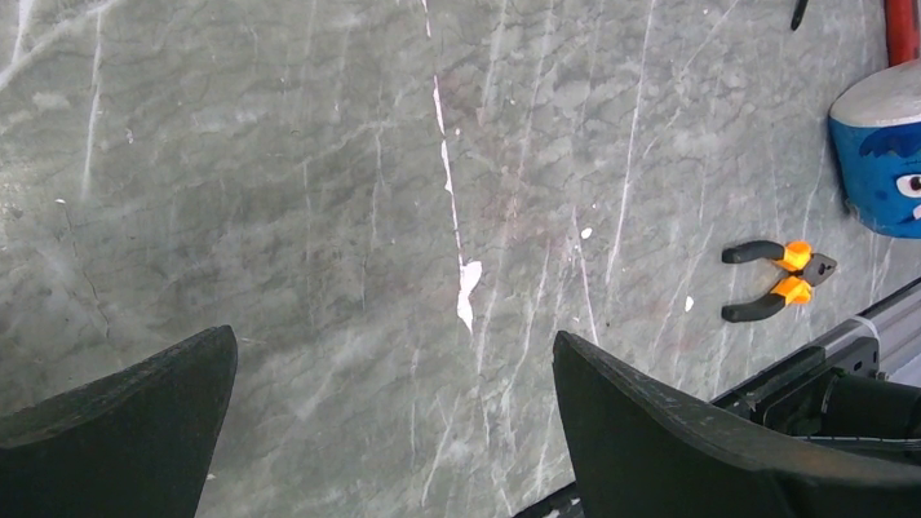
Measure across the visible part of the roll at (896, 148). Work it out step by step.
True span ≈ 13.3 cm
Edge pixels: (896, 66), (896, 237)
Span in the image = 237 − 66 = 171 px
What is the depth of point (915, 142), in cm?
38.1
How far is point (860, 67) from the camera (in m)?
0.46
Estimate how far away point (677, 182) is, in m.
0.34
